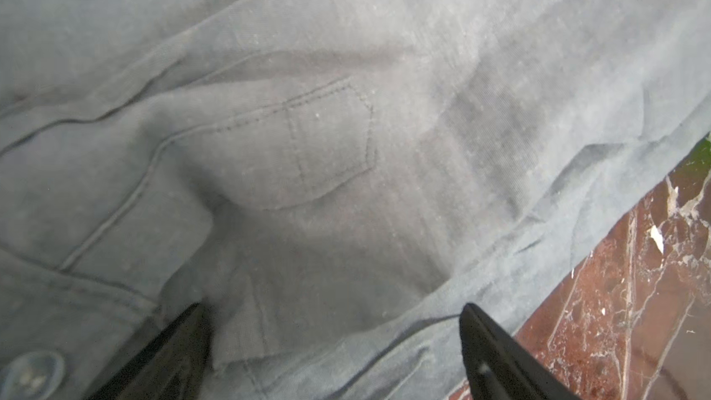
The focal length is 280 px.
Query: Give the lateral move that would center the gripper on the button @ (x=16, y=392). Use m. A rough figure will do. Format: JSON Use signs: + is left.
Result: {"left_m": 0.09}
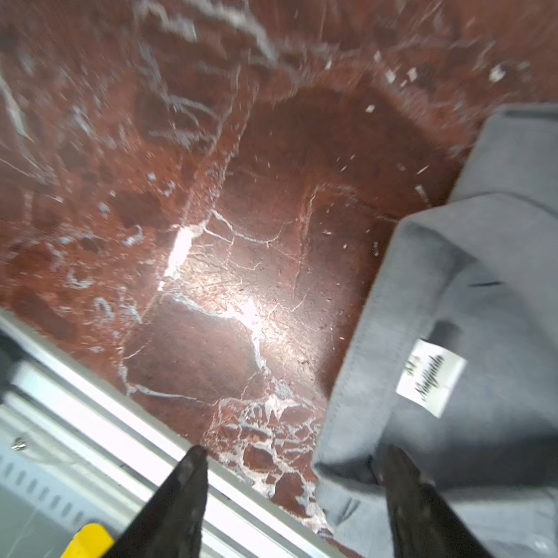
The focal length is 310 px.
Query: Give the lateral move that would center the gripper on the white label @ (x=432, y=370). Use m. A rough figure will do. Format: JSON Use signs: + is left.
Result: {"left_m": -0.07}
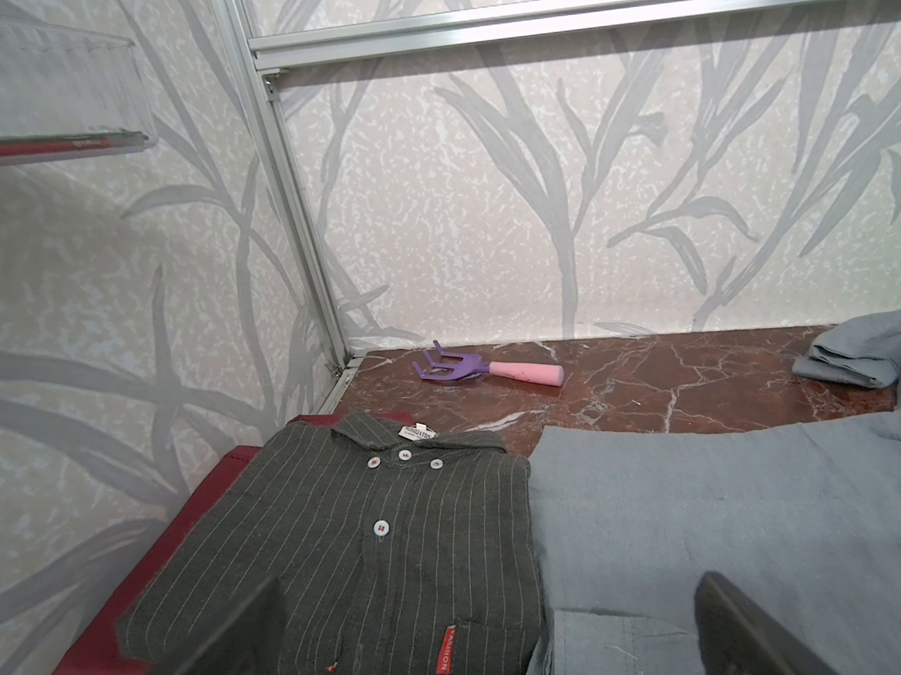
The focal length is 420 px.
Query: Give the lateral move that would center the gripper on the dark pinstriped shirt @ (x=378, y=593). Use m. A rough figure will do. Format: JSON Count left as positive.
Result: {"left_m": 0.07}
